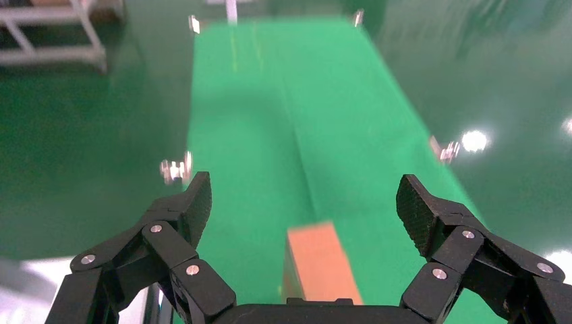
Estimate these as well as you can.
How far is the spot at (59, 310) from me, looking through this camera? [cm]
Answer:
7.0cm.
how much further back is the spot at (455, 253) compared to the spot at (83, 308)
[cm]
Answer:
2.1cm.
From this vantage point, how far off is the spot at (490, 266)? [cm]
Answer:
9.2cm.
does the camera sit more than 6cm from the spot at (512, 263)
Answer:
Yes.
